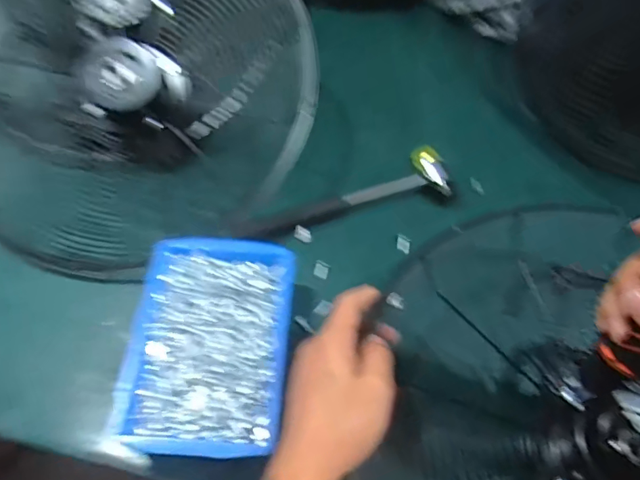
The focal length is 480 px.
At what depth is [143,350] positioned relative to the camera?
0.44 meters

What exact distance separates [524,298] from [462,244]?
0.09 meters

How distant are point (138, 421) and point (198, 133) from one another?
1.137 ft

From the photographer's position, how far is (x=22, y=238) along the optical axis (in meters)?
0.57

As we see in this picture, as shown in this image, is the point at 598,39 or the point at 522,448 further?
the point at 598,39

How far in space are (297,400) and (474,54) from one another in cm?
68.8

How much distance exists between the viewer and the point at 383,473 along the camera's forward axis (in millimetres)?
375

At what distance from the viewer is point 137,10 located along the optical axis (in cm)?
65.4

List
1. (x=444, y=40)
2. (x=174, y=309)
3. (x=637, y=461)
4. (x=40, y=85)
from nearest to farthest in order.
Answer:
1. (x=637, y=461)
2. (x=174, y=309)
3. (x=40, y=85)
4. (x=444, y=40)

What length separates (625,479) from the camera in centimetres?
36.2

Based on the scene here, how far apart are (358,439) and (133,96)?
452 millimetres

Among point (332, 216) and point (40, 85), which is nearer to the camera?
point (332, 216)

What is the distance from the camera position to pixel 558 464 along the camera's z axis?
1.280 ft

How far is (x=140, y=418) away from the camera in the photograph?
1.350 ft

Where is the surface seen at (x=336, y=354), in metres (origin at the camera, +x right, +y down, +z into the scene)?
(0.012, 0.085, 0.357)

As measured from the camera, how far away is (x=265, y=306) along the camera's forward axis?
0.48 meters

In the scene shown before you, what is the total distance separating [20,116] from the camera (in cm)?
60.5

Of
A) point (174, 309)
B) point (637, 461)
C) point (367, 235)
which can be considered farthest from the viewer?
point (367, 235)

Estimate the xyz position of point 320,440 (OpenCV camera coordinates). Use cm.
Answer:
(0.0, 13.3, 32.0)

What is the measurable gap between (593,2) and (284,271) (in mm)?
613

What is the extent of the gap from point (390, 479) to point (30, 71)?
668 mm

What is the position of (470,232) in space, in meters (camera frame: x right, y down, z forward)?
(0.169, -0.008, 0.538)

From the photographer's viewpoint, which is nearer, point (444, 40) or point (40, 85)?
point (40, 85)
